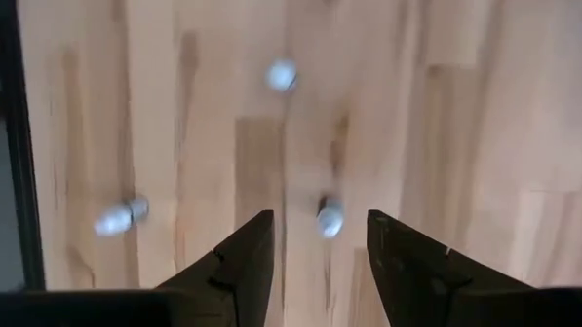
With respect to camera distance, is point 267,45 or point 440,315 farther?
point 267,45

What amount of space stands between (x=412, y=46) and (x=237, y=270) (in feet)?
0.726

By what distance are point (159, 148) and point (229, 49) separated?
103 mm

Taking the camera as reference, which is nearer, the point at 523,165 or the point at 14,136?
the point at 523,165

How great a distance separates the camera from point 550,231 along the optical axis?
237 mm

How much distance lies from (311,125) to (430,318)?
193mm

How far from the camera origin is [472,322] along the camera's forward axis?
0.173 feet

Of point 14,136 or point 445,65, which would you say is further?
point 14,136

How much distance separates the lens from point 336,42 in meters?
0.237

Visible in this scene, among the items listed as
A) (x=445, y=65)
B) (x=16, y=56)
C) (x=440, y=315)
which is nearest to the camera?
(x=440, y=315)

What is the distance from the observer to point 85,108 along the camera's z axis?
277 millimetres

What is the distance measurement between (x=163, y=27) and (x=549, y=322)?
28.3 centimetres

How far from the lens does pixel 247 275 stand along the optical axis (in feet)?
0.217

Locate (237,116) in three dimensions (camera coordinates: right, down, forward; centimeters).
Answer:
(-4.3, -3.8, 25.4)

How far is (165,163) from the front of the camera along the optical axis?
0.273 meters

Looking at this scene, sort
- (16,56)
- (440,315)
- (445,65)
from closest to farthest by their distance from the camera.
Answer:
(440,315) → (445,65) → (16,56)

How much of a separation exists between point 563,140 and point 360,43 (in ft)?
0.536

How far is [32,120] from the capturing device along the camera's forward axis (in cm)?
28.5

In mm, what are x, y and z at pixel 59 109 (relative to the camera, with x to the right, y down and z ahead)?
(-205, -48, 280)

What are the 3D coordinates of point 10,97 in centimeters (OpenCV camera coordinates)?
(-25.1, -5.9, 28.2)

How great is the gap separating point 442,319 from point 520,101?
22.6 centimetres

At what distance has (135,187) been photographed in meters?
0.277

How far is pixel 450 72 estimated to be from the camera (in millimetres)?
229
